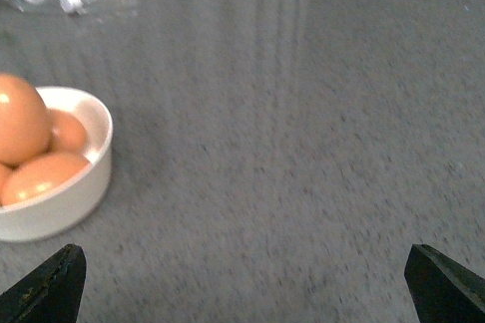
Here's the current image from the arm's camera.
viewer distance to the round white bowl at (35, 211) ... 216 mm
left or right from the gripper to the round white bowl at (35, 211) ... Left
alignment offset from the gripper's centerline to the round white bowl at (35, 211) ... Left 100 mm, then down 60 mm
